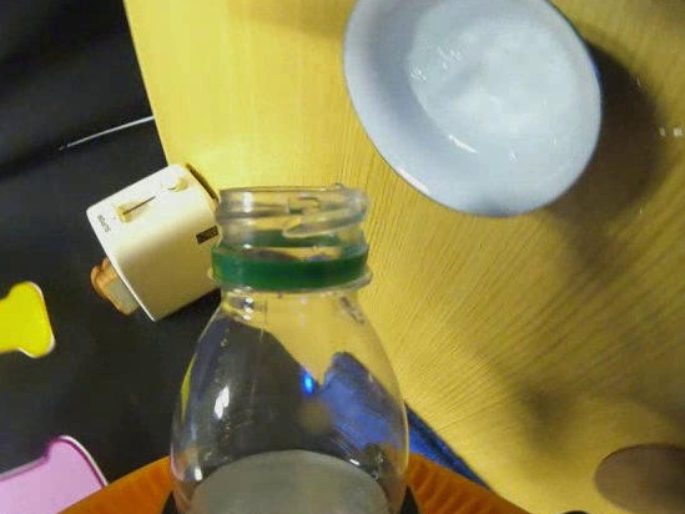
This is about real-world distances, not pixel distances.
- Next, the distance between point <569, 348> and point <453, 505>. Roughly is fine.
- That's roughly 12 cm.
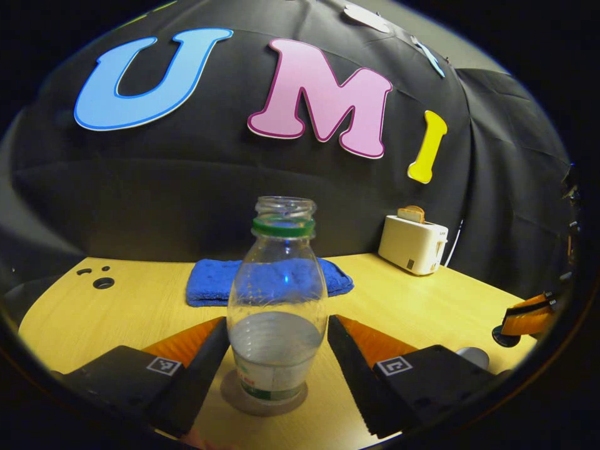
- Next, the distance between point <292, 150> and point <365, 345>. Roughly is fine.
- That's roughly 38 cm.
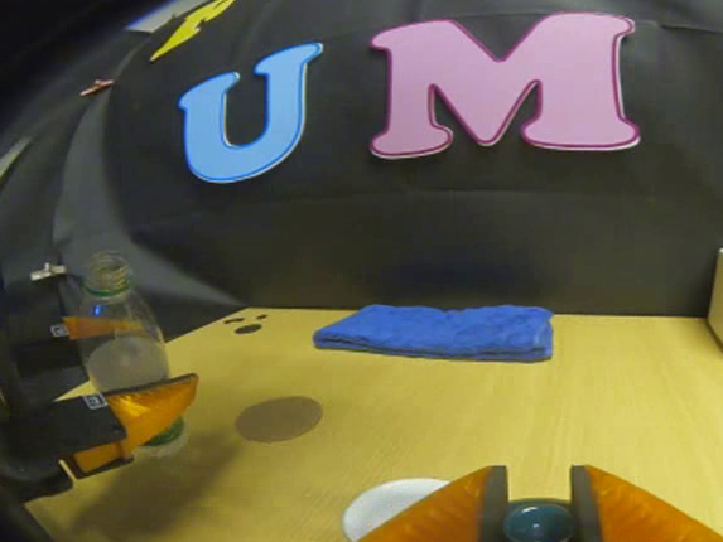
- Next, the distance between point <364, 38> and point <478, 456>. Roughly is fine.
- That's roughly 69 cm.
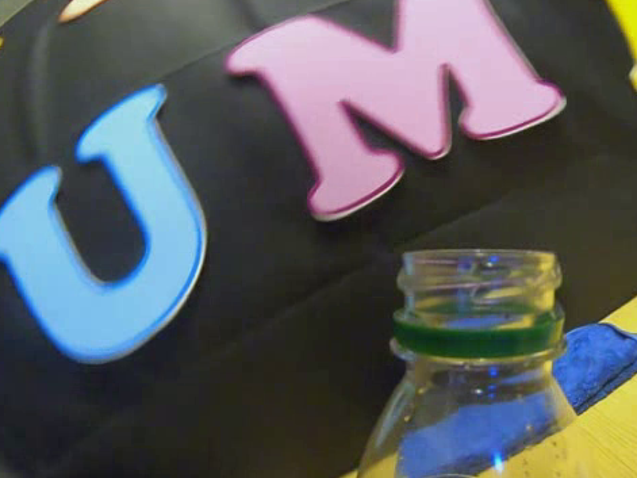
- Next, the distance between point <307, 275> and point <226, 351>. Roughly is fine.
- That's roughly 14 cm.
